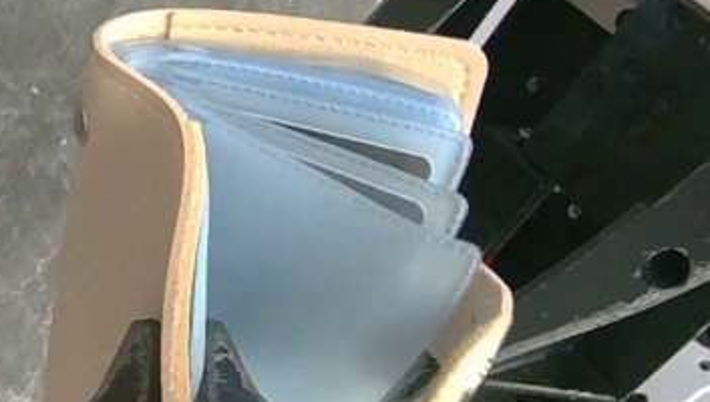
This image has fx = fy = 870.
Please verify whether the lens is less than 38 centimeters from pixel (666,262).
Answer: yes
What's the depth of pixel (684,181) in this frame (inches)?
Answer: 7.7 inches
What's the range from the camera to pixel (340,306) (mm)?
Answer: 158 millimeters
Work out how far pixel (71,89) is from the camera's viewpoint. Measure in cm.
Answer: 35.1 centimeters
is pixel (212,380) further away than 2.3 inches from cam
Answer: yes
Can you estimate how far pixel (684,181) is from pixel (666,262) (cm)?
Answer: 1.7 centimeters
